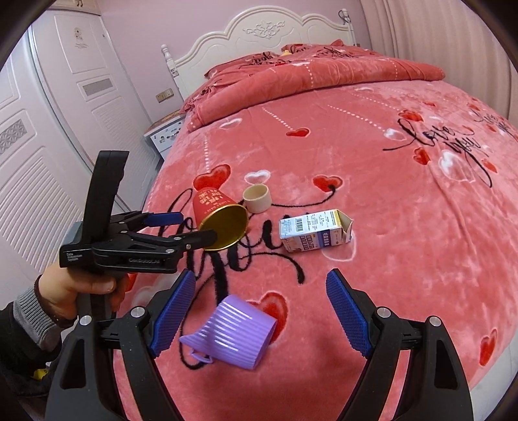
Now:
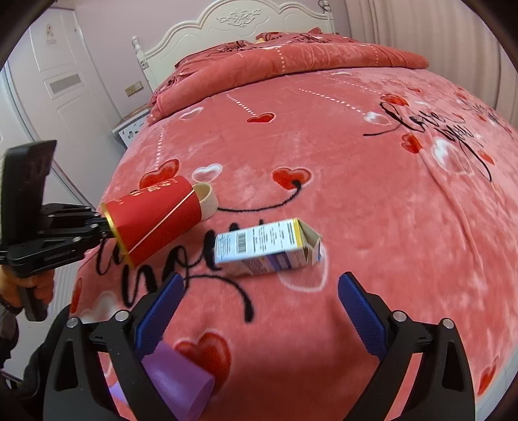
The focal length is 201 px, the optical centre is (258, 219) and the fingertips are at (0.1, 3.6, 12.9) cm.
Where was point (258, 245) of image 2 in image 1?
[311, 225]
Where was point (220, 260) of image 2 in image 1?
[284, 236]
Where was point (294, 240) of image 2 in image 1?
[335, 223]
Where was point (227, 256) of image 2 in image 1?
[289, 233]
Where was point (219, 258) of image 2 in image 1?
[283, 235]
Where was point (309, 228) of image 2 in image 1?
[344, 215]
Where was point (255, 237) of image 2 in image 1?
[309, 220]
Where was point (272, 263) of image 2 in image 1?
[319, 240]
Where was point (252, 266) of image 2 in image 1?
[305, 242]
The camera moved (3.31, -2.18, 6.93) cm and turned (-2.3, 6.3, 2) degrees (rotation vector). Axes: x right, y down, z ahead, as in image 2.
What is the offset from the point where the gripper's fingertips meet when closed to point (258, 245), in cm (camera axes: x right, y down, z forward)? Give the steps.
In image 1: (311, 225)
Lens distortion: small
Without the rotation = (311, 225) rotated by (2.3, -6.3, -2) degrees = (288, 215)
Shift in x = 288 - 258 = 30 px
Pixels from centre = 288 - 258 = 30 px
Depth = (focal length × move right - pixels from centre × move ahead) / shift = (201 × 3.31 - 30 × 6.93) / 30 = (665.31 - 207.9) / 30 = 457.41 / 30 = 15.2 cm
Right of the camera = (x - centre x) × depth / focal length = (258 - 258) × 15.2 / 201 = 0.0 cm
Down from the camera = (y - centre y) × depth / focal length = (245 - 219) × 15.2 / 201 = 2.0 cm
Offset = (right, down, depth) - fingertips = (0.0, 2.0, 15.2) - (0.1, 3.6, 12.9) = (-0.1, -1.6, 2.3) cm
Is that point where the fingertips would close? no
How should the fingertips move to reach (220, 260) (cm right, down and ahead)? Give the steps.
In image 1: (284, 236)
Lens distortion: small
Without the rotation = (284, 236) rotated by (2.3, -6.3, -2) degrees = (262, 227)
Shift in x = 262 - 220 = 42 px
Pixels from centre = 262 - 258 = 4 px
Depth = (focal length × move right - pixels from centre × move ahead) / shift = (201 × 3.31 - 4 × 6.93) / 42 = (665.31 - 27.72) / 42 = 637.59 / 42 = 15.2 cm
Right of the camera ≈ -3.0 cm
Down from the camera ≈ 3.2 cm
Offset = (right, down, depth) - fingertips = (-3.0, 3.2, 15.2) - (0.1, 3.6, 12.9) = (-3.1, -0.4, 2.3) cm
Is that point where the fingertips would close? no
